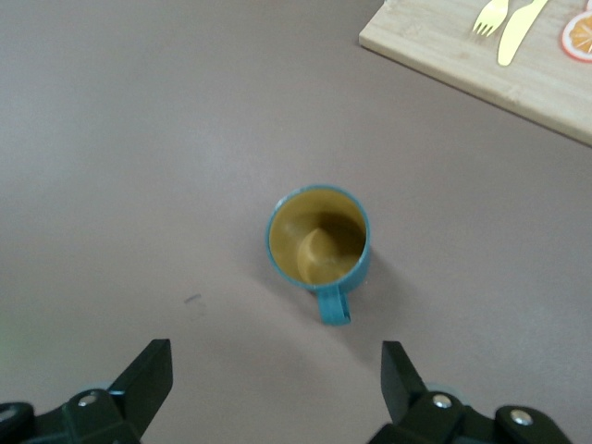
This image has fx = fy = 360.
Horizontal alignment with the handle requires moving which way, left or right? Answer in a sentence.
For the handle, it's right.
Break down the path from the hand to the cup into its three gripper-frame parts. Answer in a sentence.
It needs 3.0 centimetres to the right, 3.1 centimetres up and 21.5 centimetres forward.
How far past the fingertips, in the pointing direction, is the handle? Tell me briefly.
10.6 centimetres.
